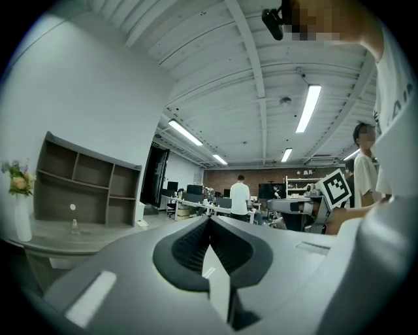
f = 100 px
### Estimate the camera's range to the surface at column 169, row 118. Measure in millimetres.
Roughly 2151 mm from the viewpoint.

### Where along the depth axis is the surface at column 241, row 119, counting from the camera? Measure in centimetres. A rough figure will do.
221 cm, roughly.

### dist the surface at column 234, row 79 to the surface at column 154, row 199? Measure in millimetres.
Straight line: 4250 mm.

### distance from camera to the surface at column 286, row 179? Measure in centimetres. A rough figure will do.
I'd say 352 cm.

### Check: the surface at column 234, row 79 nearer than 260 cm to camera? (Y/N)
Y

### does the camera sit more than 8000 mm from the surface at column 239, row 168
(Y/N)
N

